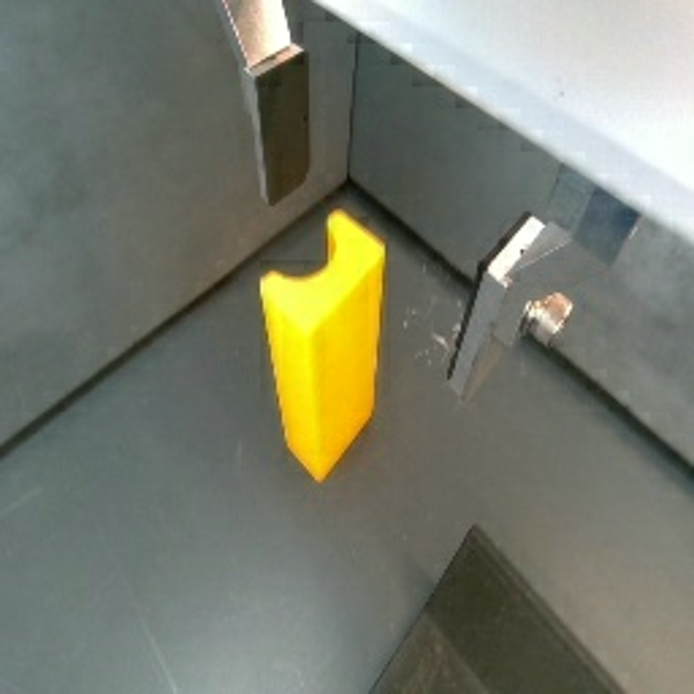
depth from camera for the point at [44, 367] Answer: Looks like 9.8 inches.
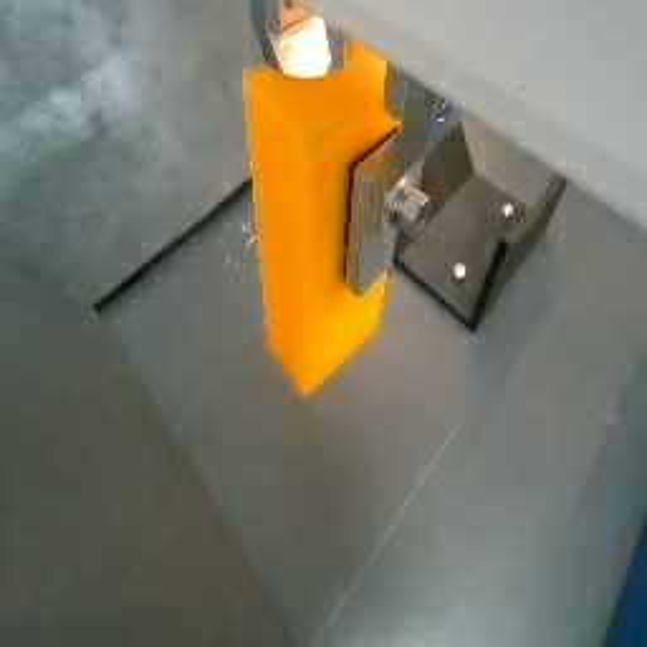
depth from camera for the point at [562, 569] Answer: Looks like 9.2 inches.
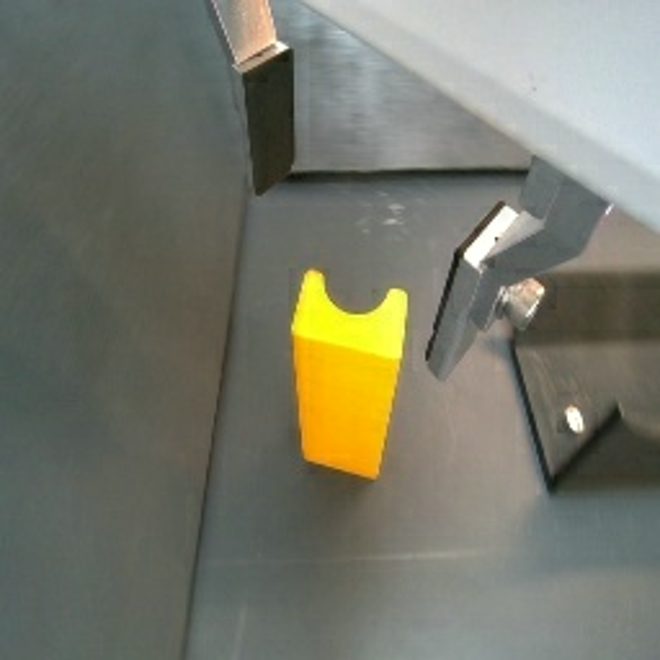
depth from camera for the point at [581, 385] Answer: Looks like 10.6 inches.
